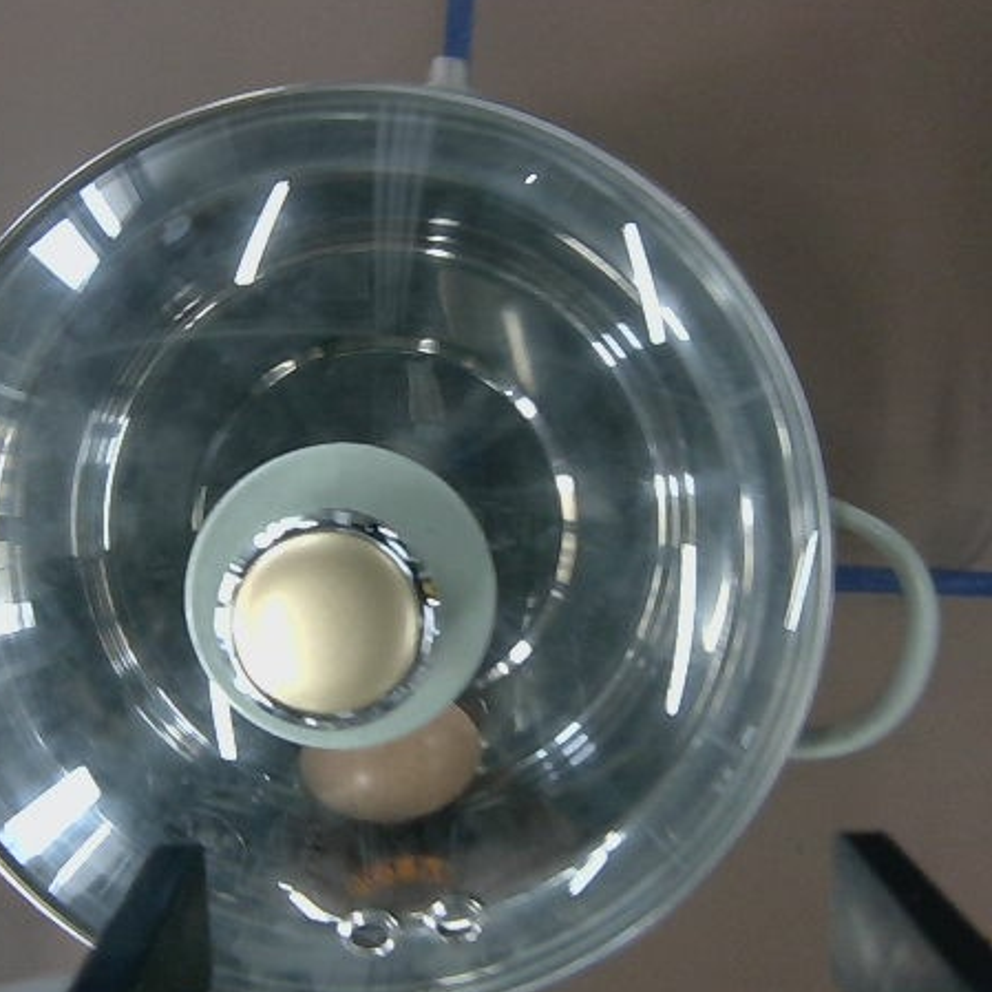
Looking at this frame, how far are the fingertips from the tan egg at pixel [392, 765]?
The fingertips are 16.6 cm from the tan egg at pixel [392, 765].
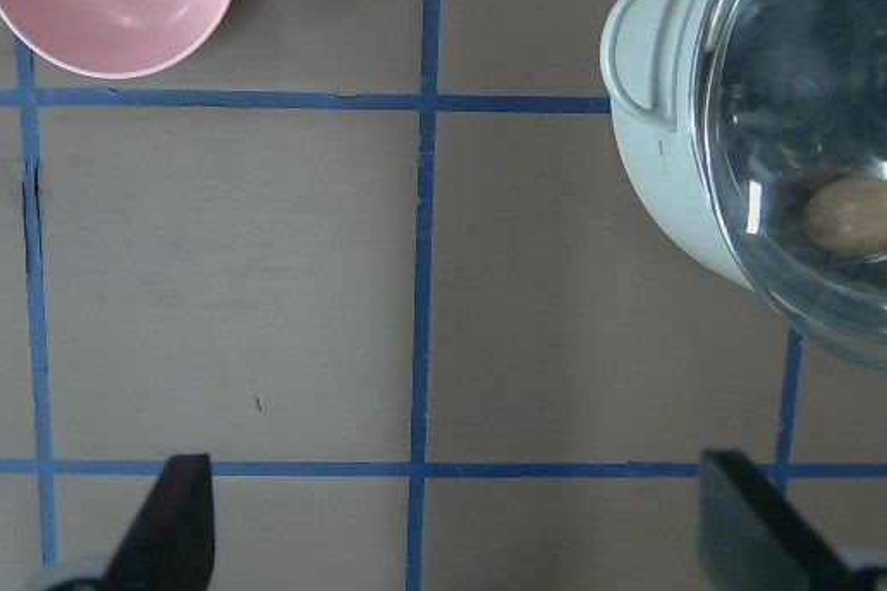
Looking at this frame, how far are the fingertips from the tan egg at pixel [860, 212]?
The fingertips are 35.7 cm from the tan egg at pixel [860, 212].
